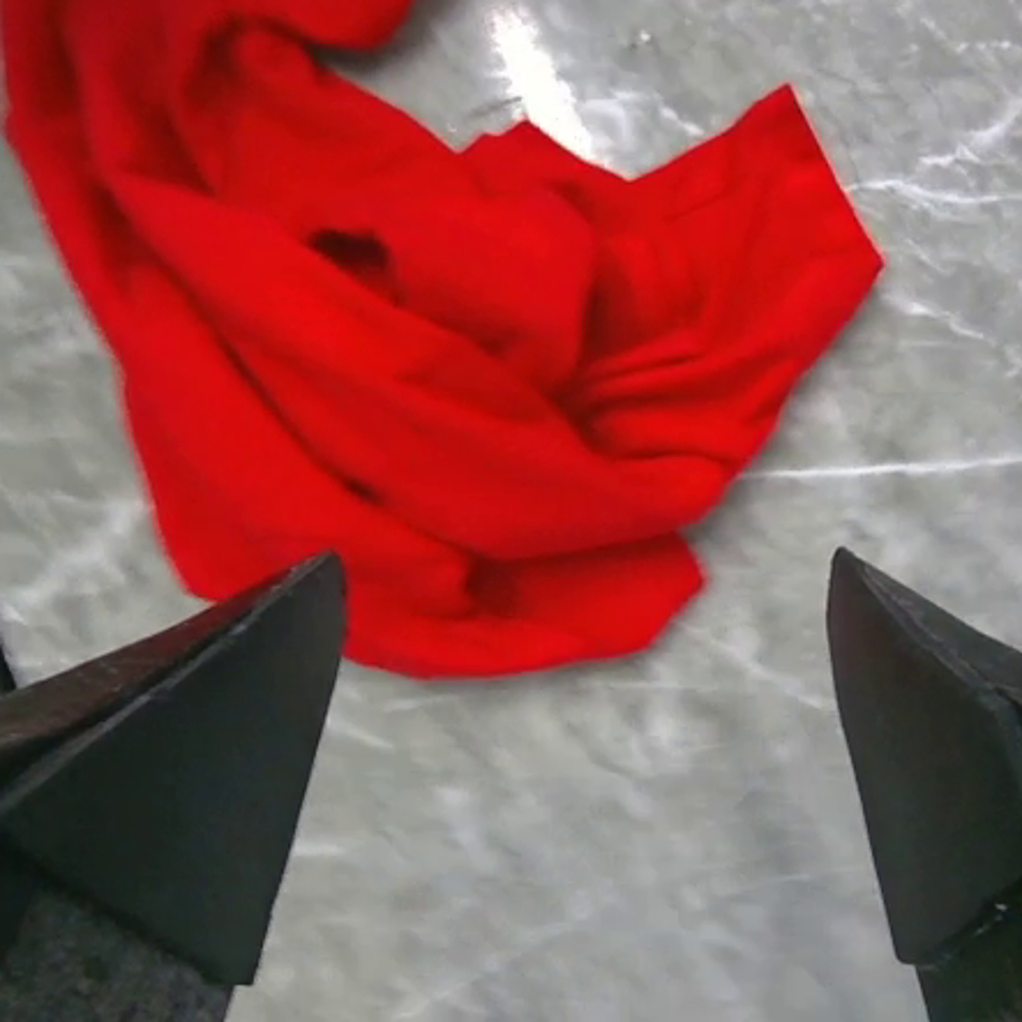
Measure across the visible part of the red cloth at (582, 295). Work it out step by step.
True span ~ 25.6 cm
Edges: (84, 295), (863, 295)
Apparent span = 863 - 84 = 779 px
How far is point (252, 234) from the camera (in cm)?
26.6
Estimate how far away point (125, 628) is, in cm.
33.1
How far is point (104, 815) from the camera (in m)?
0.081
